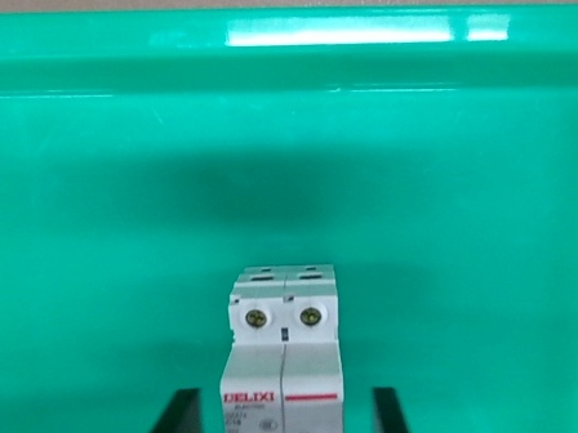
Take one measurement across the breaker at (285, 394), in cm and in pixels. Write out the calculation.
Real span ≈ 3.6 cm
Endpoints: (221, 397), (343, 393)
Apparent span = √((343 - 221)² + (397 - 393)²) = 122 px
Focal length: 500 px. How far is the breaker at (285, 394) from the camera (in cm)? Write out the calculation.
Depth = focal length × real span / apparent span = 500 × 3.6 / 122 = 14.8 cm
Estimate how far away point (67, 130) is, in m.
0.189
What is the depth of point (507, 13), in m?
0.150
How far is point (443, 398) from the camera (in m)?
0.216
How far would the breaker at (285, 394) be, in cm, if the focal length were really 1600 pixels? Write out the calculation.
Depth = focal length × real span / apparent span = 1600 × 3.6 / 122 = 47.2 cm
